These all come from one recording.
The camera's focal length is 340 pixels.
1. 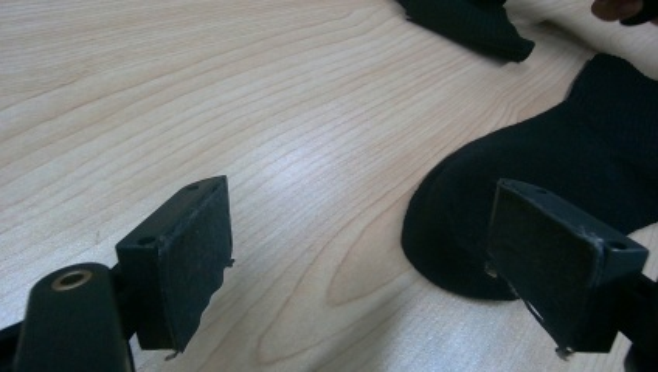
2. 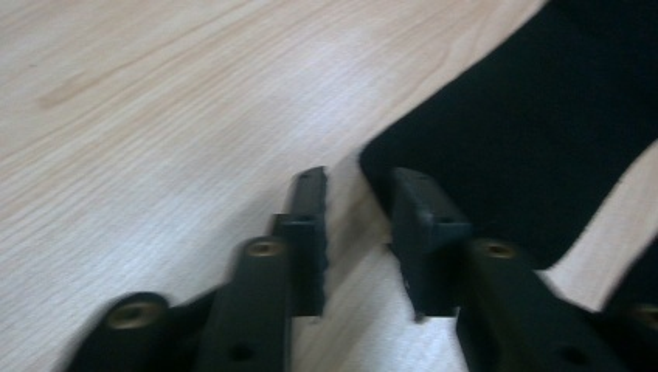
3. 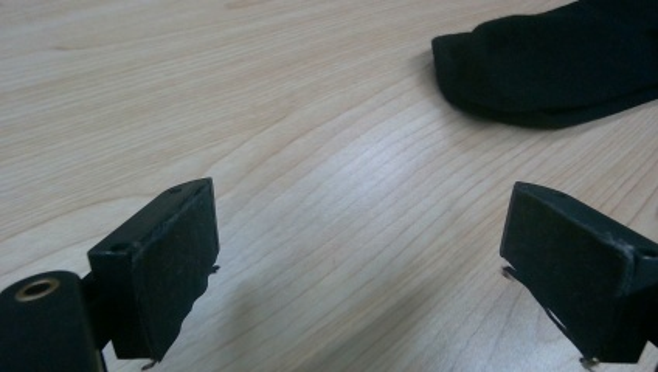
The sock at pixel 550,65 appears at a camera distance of 18.6cm.
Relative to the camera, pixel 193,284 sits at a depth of 8.2cm.
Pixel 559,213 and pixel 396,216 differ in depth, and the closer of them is pixel 559,213.
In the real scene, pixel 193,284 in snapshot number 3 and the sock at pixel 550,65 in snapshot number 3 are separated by 20.8cm, point to point.
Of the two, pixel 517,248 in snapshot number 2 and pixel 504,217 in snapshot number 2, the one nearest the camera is pixel 517,248 in snapshot number 2.
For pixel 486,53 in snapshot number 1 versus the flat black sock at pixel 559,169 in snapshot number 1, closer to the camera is the flat black sock at pixel 559,169 in snapshot number 1.
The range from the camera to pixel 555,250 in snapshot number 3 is 7.7cm.
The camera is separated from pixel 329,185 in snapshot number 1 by 13.9cm.
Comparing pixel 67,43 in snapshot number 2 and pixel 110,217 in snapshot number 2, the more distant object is pixel 67,43 in snapshot number 2.
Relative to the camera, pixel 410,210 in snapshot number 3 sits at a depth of 13.9cm.
